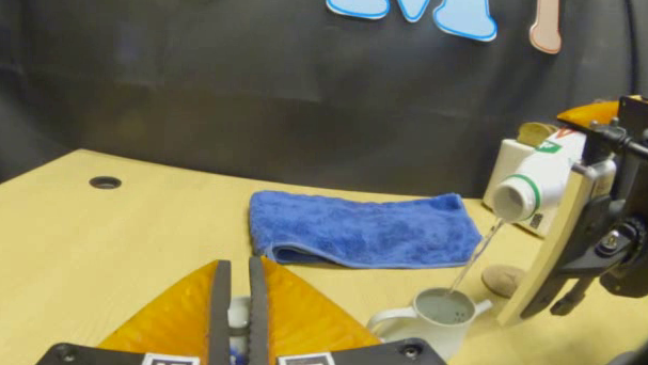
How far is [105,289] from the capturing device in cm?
28.9

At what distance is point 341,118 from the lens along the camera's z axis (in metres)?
0.699

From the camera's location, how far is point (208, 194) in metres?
0.617

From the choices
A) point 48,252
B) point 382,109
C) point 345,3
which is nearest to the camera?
point 48,252

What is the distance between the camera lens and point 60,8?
46.6cm

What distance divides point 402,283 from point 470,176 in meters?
0.474

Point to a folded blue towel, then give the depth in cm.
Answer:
[365, 228], 51.8 cm

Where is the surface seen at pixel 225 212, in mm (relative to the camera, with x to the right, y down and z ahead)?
(-160, 61, 559)

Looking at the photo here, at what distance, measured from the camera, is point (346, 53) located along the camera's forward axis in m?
0.643

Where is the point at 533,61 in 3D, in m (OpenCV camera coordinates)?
(0.556, -0.294, 0.706)

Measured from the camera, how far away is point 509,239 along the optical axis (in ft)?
1.946

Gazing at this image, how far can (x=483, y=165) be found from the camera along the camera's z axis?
2.616ft

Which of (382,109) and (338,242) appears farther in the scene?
(382,109)

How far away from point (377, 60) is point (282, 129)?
254 millimetres

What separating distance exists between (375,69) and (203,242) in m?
0.492

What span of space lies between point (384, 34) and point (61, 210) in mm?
689

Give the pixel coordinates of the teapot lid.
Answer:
(239, 340)

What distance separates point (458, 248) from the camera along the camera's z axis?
0.508m

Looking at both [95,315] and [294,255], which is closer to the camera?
[95,315]
